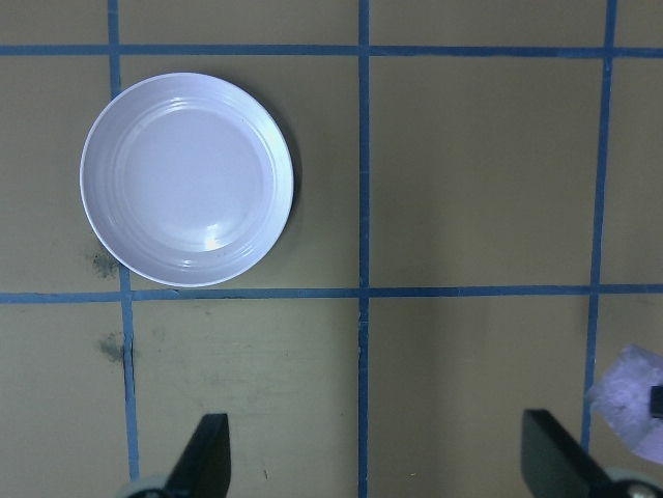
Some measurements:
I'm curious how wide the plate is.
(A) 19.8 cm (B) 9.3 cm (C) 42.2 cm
(A) 19.8 cm
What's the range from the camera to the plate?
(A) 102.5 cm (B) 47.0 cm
(B) 47.0 cm
